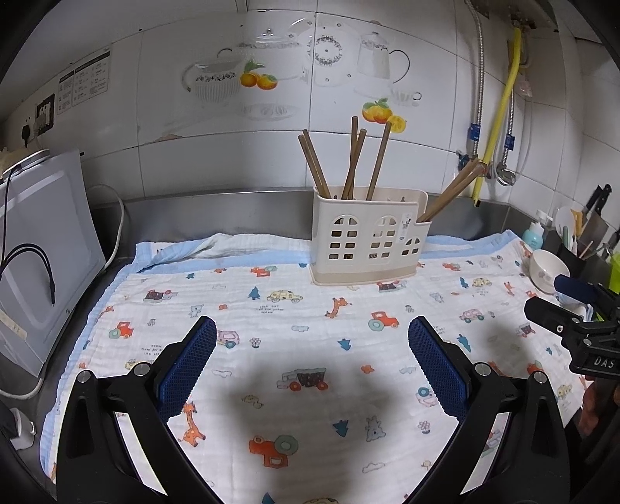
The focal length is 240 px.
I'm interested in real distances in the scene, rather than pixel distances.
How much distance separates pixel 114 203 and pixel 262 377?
1.380 feet

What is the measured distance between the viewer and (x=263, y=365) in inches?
9.51

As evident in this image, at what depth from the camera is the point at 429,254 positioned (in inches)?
18.60

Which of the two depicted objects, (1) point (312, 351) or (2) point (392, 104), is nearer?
(1) point (312, 351)

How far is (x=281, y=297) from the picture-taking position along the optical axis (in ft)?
1.12

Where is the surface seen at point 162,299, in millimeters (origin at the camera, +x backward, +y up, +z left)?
(-307, -74, 228)

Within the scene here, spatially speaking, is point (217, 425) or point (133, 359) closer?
point (217, 425)

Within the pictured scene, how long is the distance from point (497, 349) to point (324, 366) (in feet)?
0.84

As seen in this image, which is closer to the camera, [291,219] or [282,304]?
[282,304]

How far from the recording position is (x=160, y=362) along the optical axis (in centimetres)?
6.2

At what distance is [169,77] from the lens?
0.28 metres

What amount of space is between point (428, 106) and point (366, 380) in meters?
0.51

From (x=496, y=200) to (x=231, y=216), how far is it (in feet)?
2.37

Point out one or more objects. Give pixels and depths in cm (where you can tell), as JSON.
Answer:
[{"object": "cream plastic utensil holder", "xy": [368, 236], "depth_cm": 33.7}, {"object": "patterned cloth", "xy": [310, 349], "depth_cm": 26.6}, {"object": "white appliance", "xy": [61, 220]}, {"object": "white bowl", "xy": [548, 271]}]

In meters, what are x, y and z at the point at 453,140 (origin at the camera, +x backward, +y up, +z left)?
(-0.442, 0.257, -0.329)

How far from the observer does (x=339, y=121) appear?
39.2 centimetres

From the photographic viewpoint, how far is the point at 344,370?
0.793 feet

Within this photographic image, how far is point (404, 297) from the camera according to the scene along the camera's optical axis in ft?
1.15
